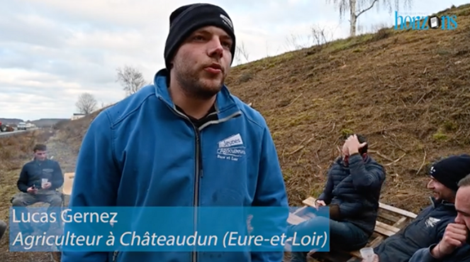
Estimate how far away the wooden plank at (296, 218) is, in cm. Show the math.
Opposite edges: (289, 213), (305, 220)
Real span ≈ 18.6 cm
Span in the image = √((305 - 289)² + (220 - 213)²) = 17 px
Focal length ≈ 350 px
Distance = focal length × real span / span in the image = 350 × 18.6 / 17 = 382.9 cm
